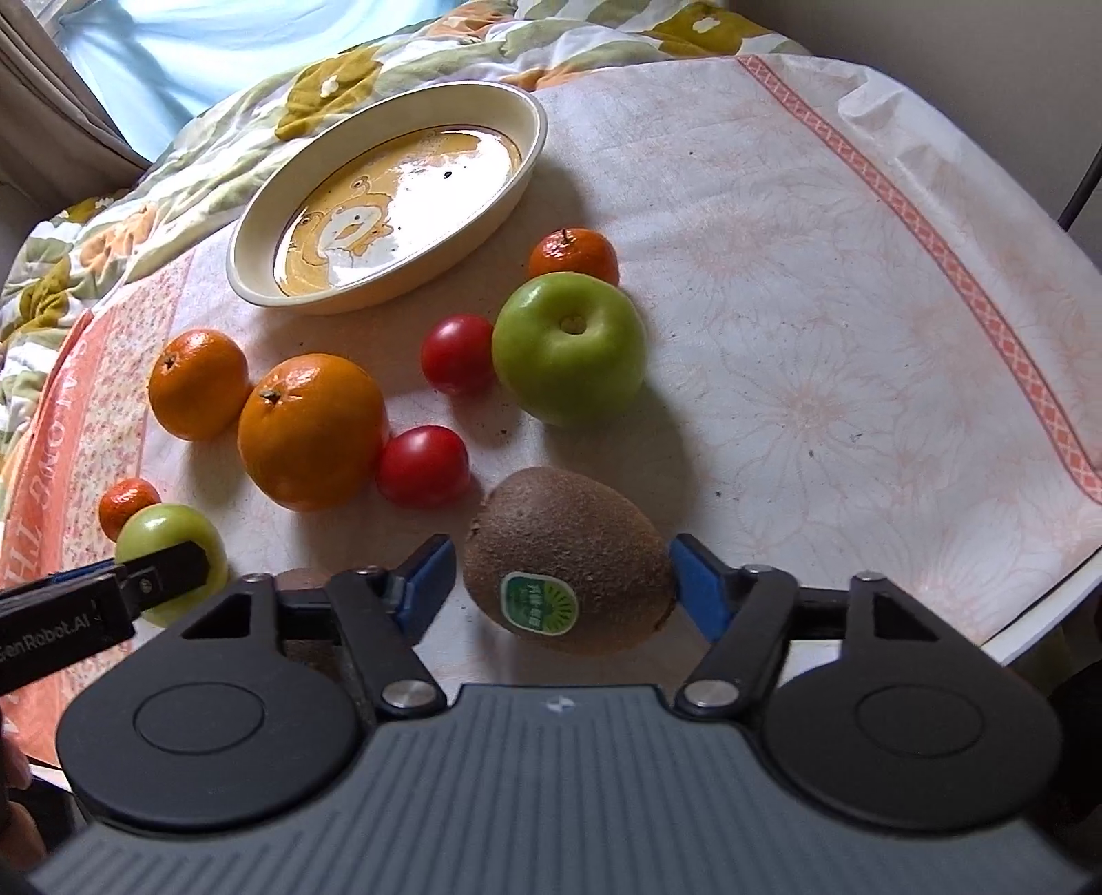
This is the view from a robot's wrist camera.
Which one is the better candidate to cover up the other by being placed over it, the apple at x=568, y=334 or the sticker at x=541, y=604?
The apple.
In OpenGL-style texture coordinates with v = 0 at the bottom of the image, which has the greater v, the kiwi at x=564, y=560 or the apple at x=568, y=334?
The apple.
